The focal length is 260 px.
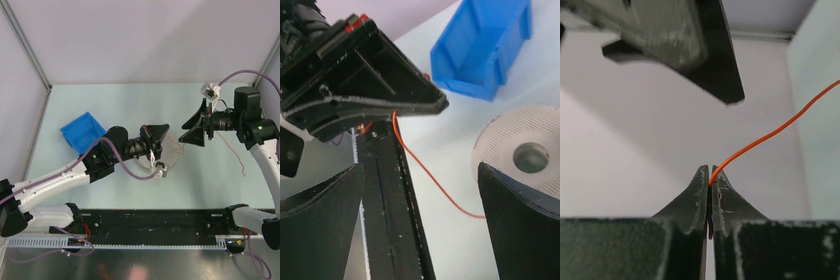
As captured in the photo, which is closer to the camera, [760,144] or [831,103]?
[831,103]

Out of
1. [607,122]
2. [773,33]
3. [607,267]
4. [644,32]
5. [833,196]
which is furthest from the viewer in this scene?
[773,33]

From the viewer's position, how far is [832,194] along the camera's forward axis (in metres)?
0.576

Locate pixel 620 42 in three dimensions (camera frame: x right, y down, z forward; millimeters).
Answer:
(-62, -77, 208)

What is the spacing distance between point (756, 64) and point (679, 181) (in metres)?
0.443

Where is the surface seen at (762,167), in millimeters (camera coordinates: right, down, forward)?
(171, 75, 713)

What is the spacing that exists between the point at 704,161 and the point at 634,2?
62.0cm

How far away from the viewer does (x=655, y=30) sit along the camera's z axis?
0.098 m

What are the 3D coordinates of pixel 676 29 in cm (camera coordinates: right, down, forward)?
(-0.8, -4.0, 9.6)

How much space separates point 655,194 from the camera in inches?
26.51

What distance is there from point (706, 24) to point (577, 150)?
2.015ft

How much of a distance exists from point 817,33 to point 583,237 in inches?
29.16

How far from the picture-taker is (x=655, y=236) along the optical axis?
0.034 m

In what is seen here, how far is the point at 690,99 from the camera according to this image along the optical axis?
2.520 feet

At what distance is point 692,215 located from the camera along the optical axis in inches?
3.14

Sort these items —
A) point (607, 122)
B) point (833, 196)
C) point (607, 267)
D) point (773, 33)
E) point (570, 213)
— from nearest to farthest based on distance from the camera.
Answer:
point (607, 267) → point (833, 196) → point (570, 213) → point (607, 122) → point (773, 33)

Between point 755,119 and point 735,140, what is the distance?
90 mm

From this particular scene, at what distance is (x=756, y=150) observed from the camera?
72.8 centimetres

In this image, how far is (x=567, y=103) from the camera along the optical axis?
0.735m

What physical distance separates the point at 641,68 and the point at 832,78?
0.522m

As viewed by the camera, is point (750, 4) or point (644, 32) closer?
point (644, 32)

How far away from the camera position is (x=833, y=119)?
1.889 feet

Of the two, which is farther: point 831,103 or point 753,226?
point 831,103
